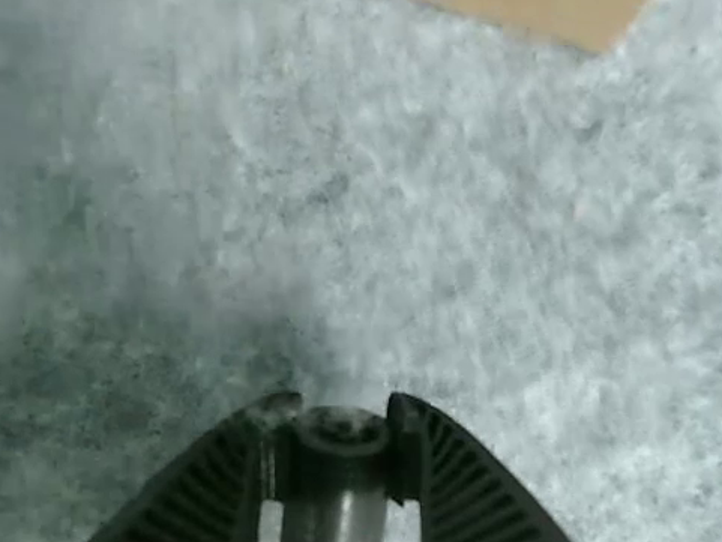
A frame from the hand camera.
The sleeve at (327,524) vs point (248,395), which is nearer the lens? -> Closer: the sleeve at (327,524)
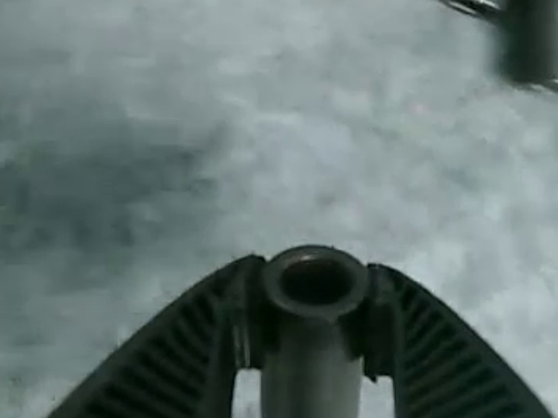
Point (211,376) vs point (524,289), which is nearer the lens? -> Closer: point (211,376)
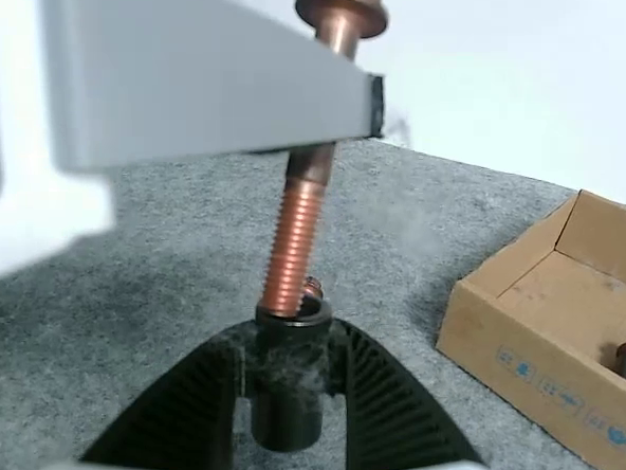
Point (33,421) vs the sleeve at (284,413), which is nearer the lens? -> Closer: the sleeve at (284,413)
